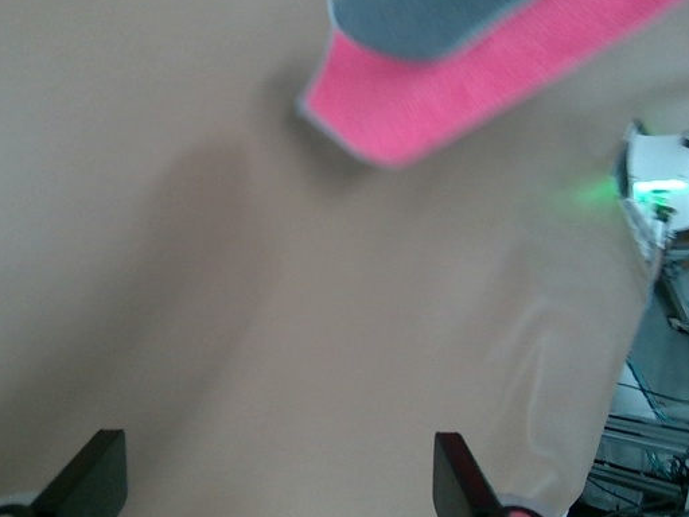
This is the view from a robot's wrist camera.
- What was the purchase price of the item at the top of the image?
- The photo cannot show that.
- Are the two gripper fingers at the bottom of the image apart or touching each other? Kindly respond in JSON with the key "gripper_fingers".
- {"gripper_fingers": "apart"}
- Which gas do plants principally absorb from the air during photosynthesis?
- Carbon dioxide.
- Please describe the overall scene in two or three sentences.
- The view looks onto a plain beige surface, with two dark gripper fingers visible along the bottom edge. A bright pink and greyish-blue item that appears to be fabric enters from the top. At the right, beyond the edge of the surface, there is a pale device with a glowing green light, along with cables and metallic parts.
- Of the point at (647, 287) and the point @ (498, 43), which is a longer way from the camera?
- The point at (647, 287)
